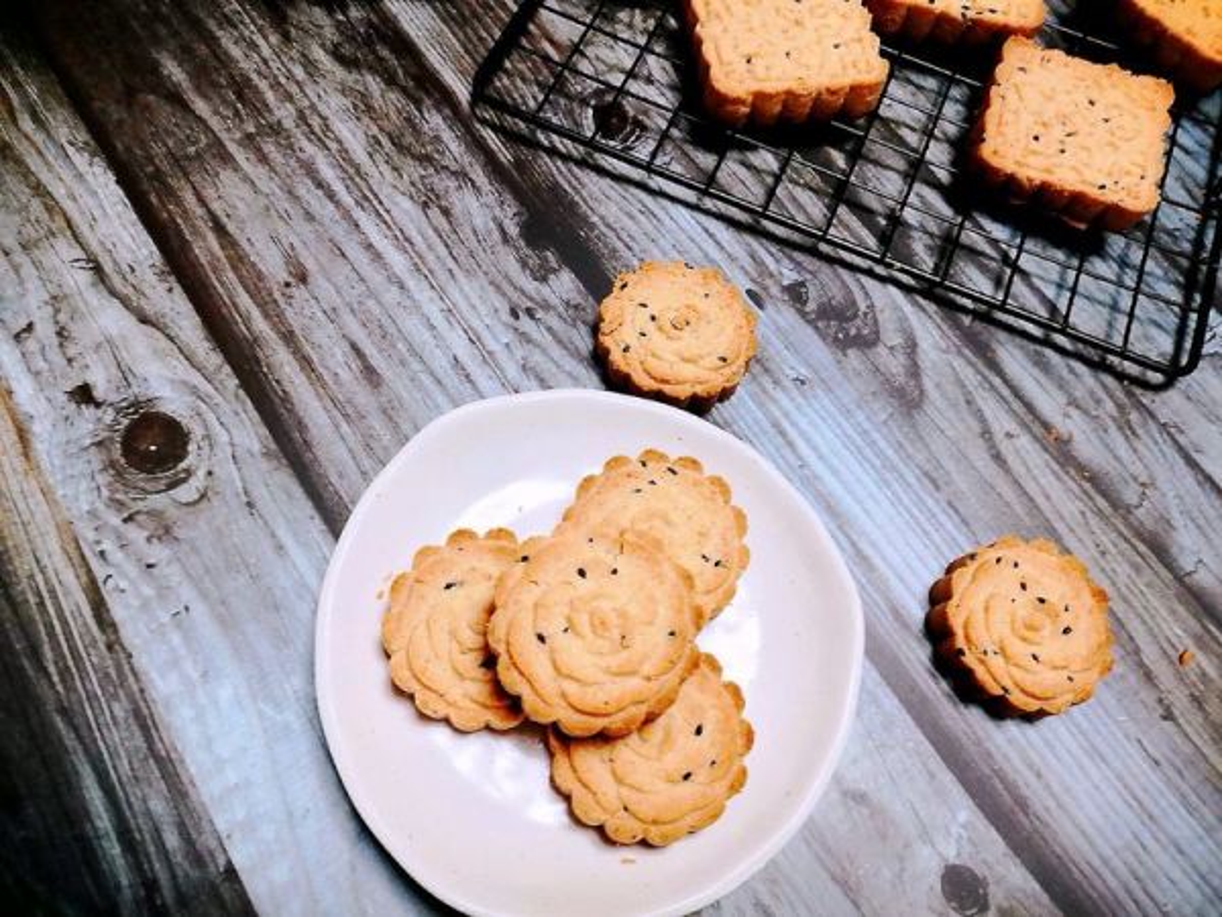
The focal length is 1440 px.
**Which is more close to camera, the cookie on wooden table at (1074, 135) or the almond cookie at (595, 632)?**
almond cookie

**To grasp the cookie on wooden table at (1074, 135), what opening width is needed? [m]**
0.047

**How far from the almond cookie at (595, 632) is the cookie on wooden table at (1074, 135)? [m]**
0.224

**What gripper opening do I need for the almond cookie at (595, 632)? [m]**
0.050

